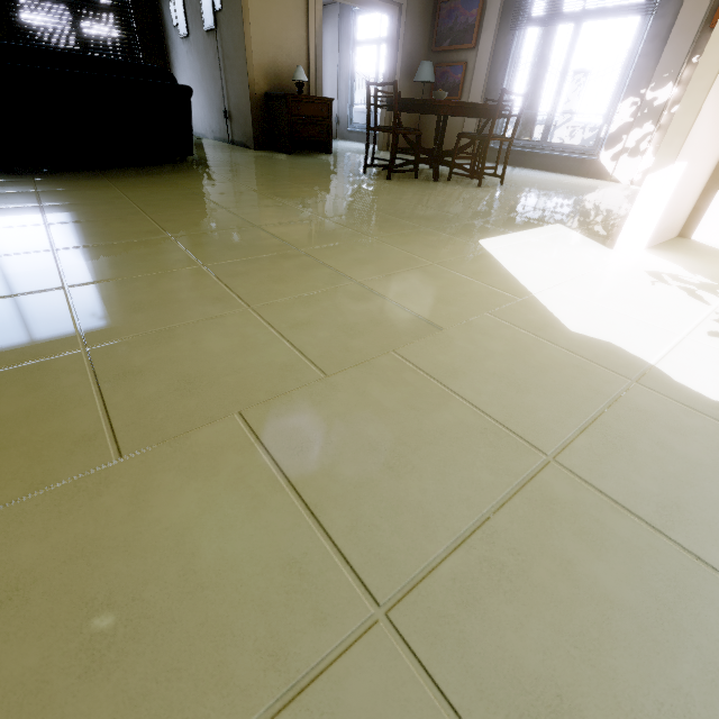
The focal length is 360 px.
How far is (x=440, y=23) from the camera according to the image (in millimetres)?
6773

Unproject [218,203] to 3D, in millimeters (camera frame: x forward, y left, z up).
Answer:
(2633, 1033, 1140)

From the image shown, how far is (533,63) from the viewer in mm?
10539

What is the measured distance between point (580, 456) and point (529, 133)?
13.8 metres

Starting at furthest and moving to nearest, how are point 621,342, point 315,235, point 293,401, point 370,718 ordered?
point 315,235 > point 621,342 > point 293,401 > point 370,718

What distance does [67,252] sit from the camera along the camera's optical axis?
1646 mm

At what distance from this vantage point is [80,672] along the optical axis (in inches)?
17.9

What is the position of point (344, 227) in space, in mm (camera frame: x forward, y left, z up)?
(2309, 97, 848)

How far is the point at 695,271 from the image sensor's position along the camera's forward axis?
6.59ft

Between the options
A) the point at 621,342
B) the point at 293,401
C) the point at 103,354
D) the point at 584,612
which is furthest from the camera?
the point at 621,342

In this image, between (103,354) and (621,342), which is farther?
(621,342)

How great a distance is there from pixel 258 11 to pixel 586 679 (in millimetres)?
7463

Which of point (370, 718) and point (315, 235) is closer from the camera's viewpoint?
point (370, 718)

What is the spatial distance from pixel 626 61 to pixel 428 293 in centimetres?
623

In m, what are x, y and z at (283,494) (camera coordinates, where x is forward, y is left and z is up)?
(0.68, 0.14, -0.26)

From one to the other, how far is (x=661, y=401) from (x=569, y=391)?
25 centimetres

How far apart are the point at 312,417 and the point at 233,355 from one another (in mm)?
354

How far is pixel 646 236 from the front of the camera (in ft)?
7.32

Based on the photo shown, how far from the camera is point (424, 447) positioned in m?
0.80

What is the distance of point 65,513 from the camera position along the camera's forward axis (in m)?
0.62

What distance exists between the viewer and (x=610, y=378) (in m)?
1.08

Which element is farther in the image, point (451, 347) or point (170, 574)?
point (451, 347)

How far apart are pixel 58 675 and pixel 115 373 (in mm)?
669
